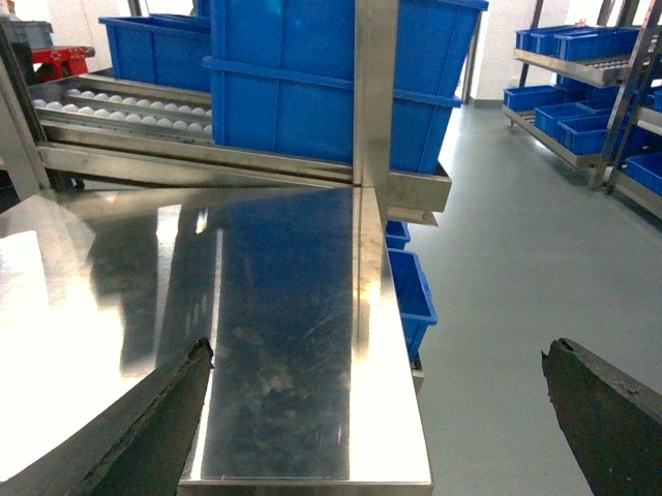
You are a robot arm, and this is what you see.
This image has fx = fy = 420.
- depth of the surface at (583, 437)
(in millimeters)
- Around 85 millimeters.
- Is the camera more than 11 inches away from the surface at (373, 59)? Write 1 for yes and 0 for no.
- 1
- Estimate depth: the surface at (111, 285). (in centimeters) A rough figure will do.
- Its depth is about 49 centimeters.
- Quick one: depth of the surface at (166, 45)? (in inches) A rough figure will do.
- About 45 inches from the camera.
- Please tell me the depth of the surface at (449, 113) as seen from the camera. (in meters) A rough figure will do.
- Maybe 0.76 meters.
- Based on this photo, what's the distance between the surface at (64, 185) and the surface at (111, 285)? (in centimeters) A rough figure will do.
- My estimate is 44 centimeters.
